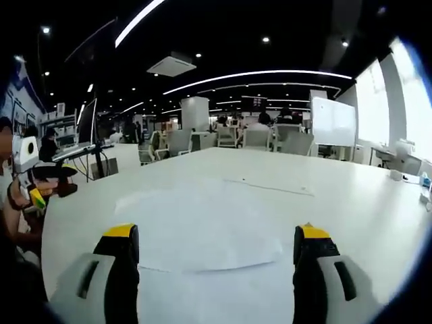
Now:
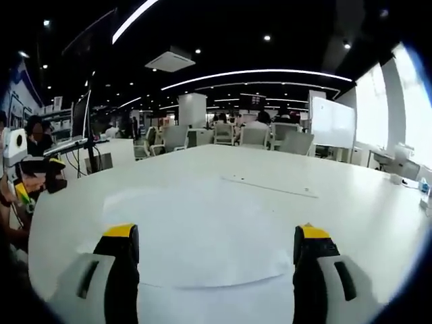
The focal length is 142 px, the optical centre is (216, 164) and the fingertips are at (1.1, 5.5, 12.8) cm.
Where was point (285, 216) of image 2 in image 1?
[285, 215]
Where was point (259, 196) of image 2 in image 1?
[259, 195]
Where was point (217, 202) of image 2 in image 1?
[220, 201]
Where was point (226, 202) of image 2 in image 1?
[228, 201]
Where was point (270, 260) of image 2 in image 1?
[266, 250]
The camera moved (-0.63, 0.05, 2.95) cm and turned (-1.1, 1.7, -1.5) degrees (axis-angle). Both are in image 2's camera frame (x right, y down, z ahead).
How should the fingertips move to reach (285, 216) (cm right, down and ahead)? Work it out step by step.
Same point in image 1: (285, 215)
Lens distortion: too large to triangulate
Estimated depth ≈ 24.4 cm
Right of the camera ≈ 13.8 cm
Down from the camera ≈ 10.3 cm
Offset = (right, down, depth) − fingertips = (13.8, 10.3, 24.4) − (1.1, 5.5, 12.8) = (12.7, 4.8, 11.6) cm
If I closed now, would that point be between the fingertips? no
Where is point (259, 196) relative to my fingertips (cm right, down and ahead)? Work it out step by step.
Same point in image 1: (259, 195)
Lens distortion: small
Without the rotation = (259, 195) rotated by (1.1, -1.7, 1.5) degrees = (253, 193)
Disparity in x = 253 − 259 = -6 px, too small to triangulate
Estimated depth ≈ 33.0 cm
Right of the camera ≈ 10.5 cm
Down from the camera ≈ 7.8 cm
Offset = (right, down, depth) − fingertips = (10.5, 7.8, 33.0) − (1.1, 5.5, 12.8) = (9.4, 2.3, 20.2) cm
If I closed now, would that point be between the fingertips? no
